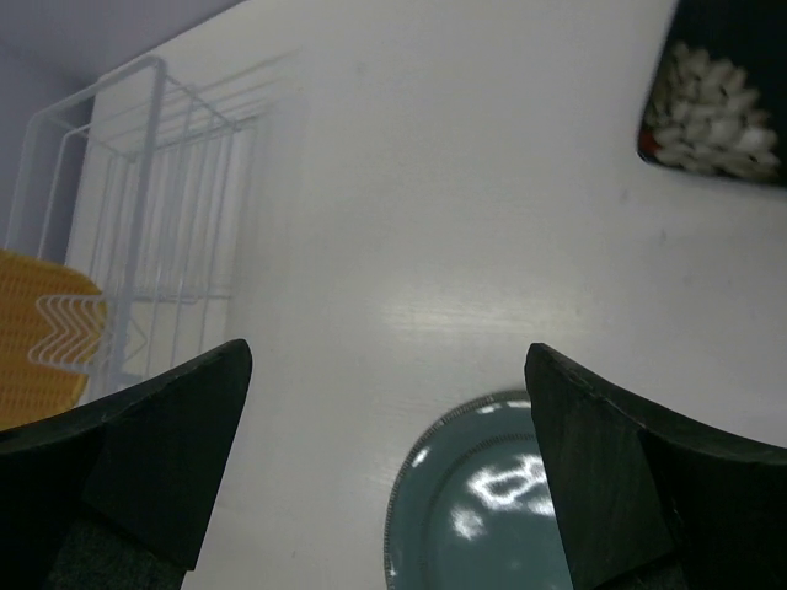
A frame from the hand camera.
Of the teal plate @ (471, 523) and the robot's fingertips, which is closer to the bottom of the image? The teal plate @ (471, 523) is nearer the bottom of the image than the robot's fingertips.
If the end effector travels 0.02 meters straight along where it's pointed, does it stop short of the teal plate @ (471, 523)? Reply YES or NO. NO.
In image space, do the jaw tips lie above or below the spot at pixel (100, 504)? In the picture, the jaw tips are above the spot at pixel (100, 504).
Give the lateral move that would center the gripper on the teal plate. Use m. Should be 0.052 meters right.
